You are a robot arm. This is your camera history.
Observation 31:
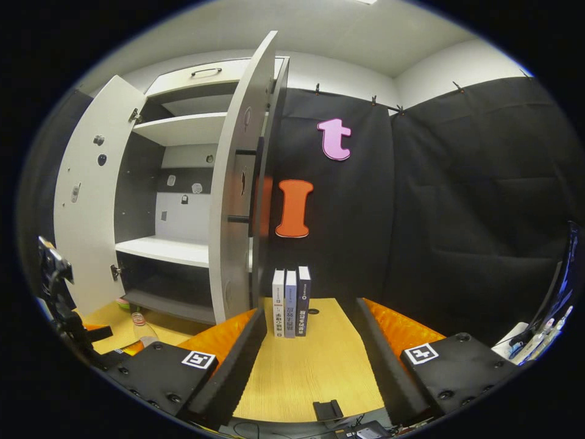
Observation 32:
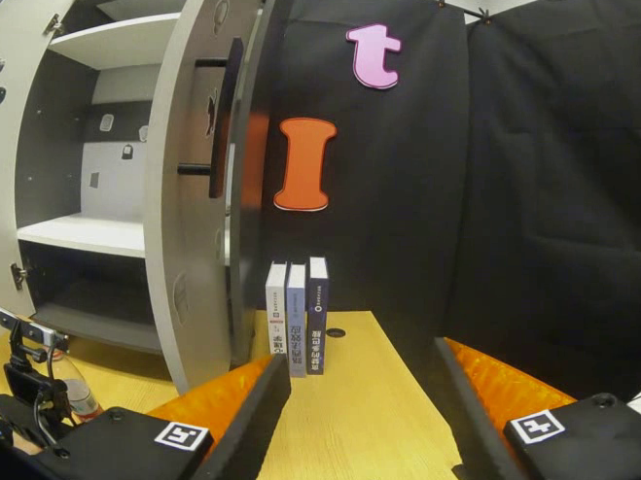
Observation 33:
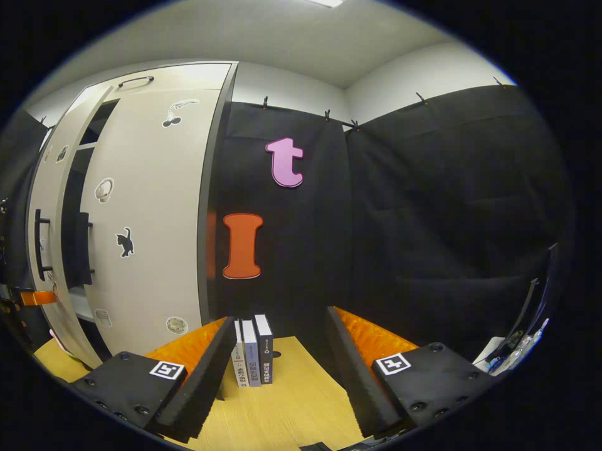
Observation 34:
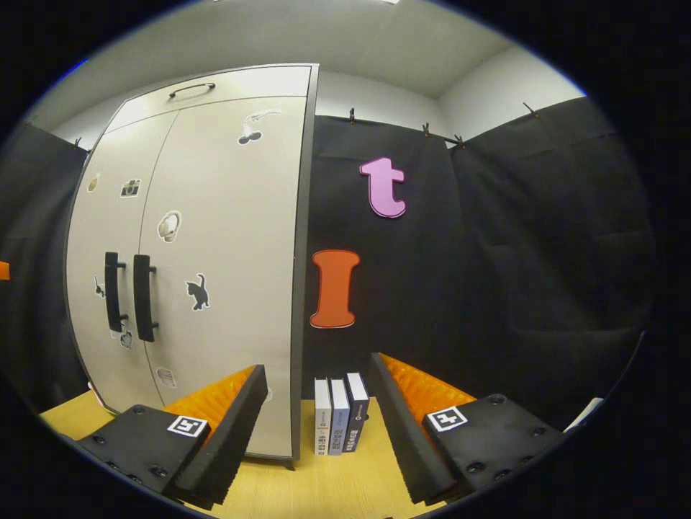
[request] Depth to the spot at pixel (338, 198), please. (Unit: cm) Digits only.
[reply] 84.6
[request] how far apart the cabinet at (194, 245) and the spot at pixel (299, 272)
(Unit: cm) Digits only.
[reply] 15.9
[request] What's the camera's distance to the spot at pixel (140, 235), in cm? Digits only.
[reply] 24.9
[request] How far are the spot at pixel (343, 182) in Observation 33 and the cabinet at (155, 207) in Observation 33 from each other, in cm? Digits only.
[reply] 87.6
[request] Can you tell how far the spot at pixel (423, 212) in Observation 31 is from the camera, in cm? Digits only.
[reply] 76.4
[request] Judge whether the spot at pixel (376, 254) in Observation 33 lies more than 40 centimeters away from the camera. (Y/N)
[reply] Y
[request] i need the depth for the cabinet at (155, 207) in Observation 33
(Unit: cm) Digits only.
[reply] 27.3
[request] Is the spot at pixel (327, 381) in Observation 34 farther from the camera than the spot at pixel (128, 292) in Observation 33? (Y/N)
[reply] Y
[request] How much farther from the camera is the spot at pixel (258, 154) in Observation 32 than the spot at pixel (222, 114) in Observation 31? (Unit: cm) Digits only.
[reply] 11.2
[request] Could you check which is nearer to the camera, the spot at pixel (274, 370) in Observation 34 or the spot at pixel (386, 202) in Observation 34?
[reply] spot at pixel (274, 370) in Observation 34
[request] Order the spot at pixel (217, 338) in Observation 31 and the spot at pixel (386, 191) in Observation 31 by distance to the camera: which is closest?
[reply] spot at pixel (217, 338) in Observation 31
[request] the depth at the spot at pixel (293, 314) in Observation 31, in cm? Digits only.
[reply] 53.3
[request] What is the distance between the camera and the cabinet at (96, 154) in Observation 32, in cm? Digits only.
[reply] 59.6
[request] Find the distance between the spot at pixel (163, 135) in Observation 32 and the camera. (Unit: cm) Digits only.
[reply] 17.0
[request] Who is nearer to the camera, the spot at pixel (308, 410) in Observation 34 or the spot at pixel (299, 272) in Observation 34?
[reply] spot at pixel (299, 272) in Observation 34
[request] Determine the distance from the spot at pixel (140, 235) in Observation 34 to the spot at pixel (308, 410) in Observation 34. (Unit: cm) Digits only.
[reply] 77.2
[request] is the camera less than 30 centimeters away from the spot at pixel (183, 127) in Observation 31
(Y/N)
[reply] N
